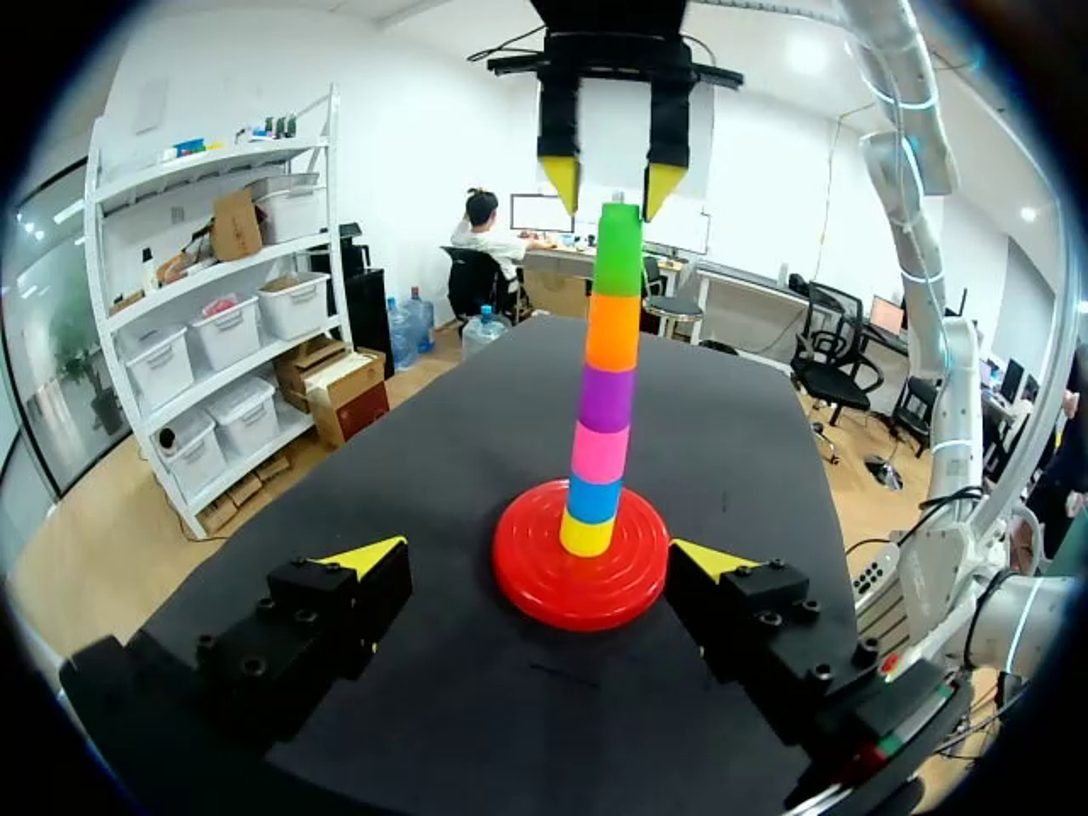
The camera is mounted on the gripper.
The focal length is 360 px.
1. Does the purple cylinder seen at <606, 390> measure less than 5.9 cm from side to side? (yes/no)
Yes.
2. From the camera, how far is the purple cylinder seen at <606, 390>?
Approx. 231 mm.
